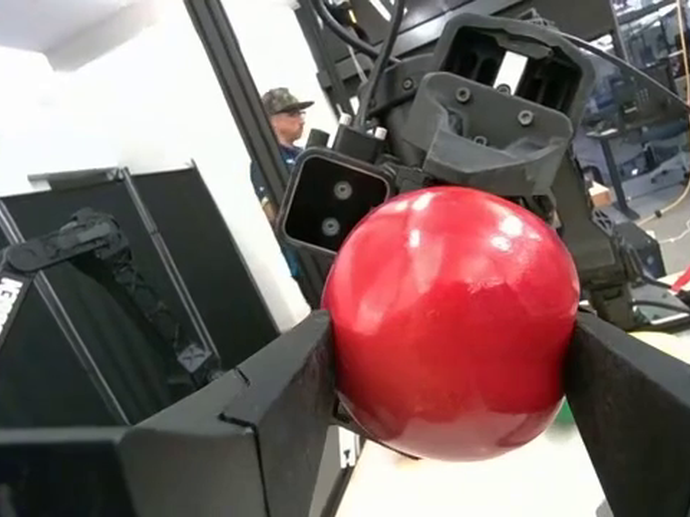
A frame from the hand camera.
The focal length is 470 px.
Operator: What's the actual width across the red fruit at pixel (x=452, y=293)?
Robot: Measured across, the red fruit at pixel (x=452, y=293) comes to 0.053 m.
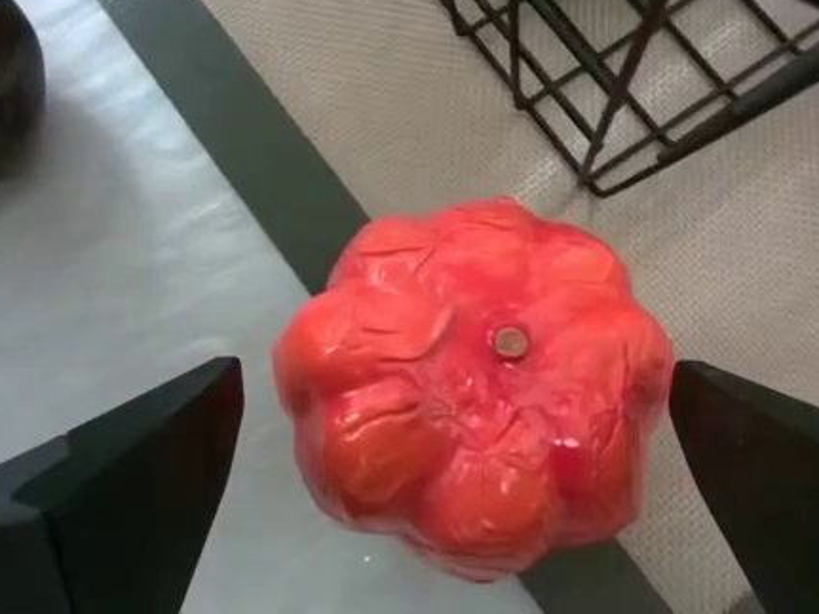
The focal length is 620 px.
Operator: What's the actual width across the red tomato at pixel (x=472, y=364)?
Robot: Measured across, the red tomato at pixel (x=472, y=364) comes to 0.064 m.
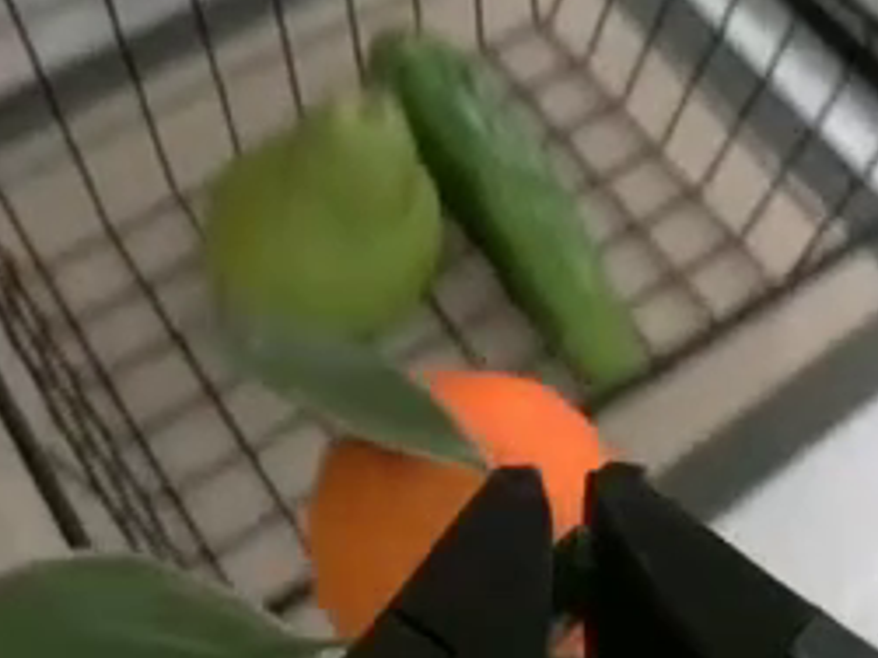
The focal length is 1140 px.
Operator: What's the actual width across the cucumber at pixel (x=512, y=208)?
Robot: Measured across, the cucumber at pixel (x=512, y=208) comes to 0.038 m.
